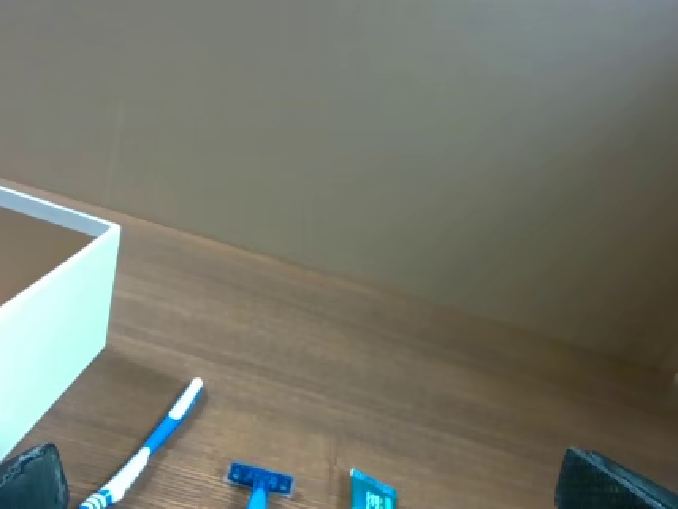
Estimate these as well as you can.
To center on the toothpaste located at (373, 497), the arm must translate right.
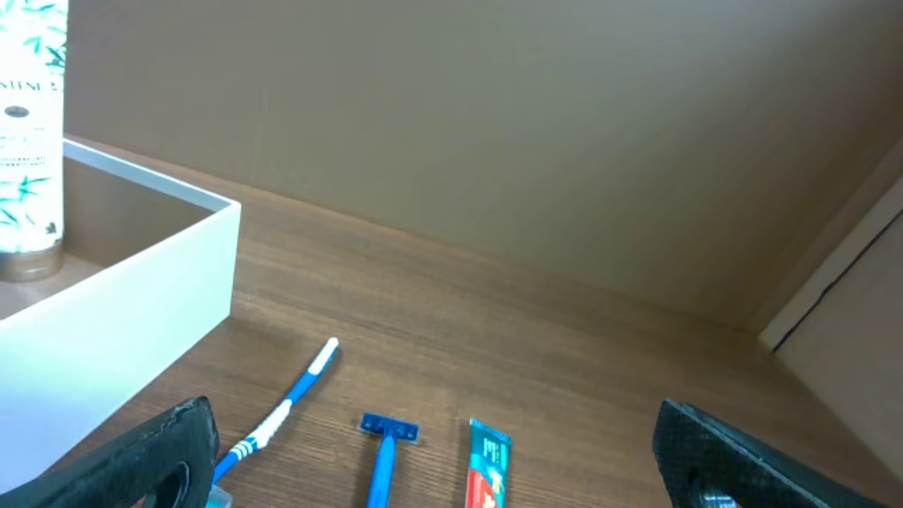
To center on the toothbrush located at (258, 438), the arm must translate left.
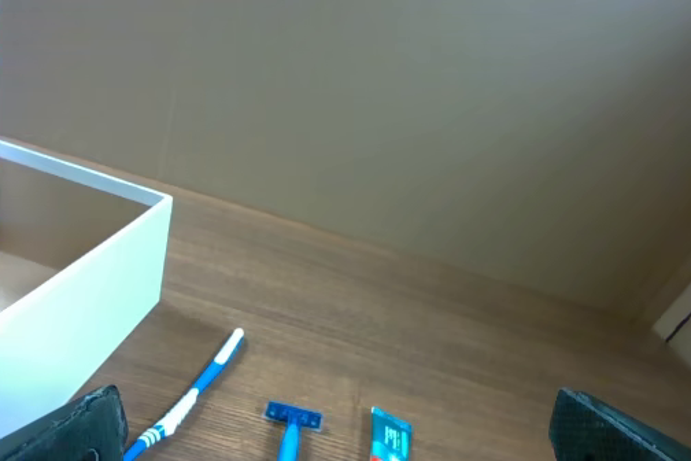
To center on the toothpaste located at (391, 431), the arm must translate right.
